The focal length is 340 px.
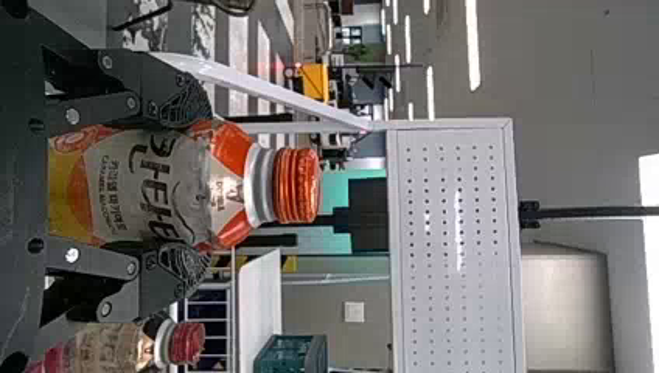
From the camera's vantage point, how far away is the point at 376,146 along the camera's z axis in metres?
8.511

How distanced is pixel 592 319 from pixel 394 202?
2.194 metres

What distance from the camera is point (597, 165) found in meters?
2.044

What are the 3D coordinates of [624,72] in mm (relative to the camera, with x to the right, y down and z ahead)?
(1652, -635, 1871)

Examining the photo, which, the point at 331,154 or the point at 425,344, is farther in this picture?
the point at 331,154

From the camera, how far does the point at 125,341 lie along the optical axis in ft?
0.982

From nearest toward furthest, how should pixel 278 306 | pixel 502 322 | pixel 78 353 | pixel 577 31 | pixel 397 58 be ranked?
1. pixel 78 353
2. pixel 502 322
3. pixel 278 306
4. pixel 577 31
5. pixel 397 58

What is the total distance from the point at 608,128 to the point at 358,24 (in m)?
7.297

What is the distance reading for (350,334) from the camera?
6.891 ft

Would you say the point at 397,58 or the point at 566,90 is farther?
the point at 397,58

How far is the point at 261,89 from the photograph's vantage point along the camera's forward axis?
1.146 feet

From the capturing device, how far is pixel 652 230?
1.643 meters

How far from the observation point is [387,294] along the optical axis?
2.089m

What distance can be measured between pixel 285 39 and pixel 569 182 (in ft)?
16.041

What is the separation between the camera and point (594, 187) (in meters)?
2.068

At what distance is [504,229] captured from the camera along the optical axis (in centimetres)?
49.9

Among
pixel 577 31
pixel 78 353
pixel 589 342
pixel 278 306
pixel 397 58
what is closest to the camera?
pixel 78 353

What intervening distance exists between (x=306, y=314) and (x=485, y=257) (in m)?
1.836

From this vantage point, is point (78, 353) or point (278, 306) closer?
point (78, 353)

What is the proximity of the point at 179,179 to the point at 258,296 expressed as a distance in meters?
1.323

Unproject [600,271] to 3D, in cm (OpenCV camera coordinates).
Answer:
(161.3, 51.3, 198.2)

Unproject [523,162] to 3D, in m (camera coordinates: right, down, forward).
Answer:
(1.619, -0.191, 2.803)

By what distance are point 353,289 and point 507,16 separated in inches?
118.02
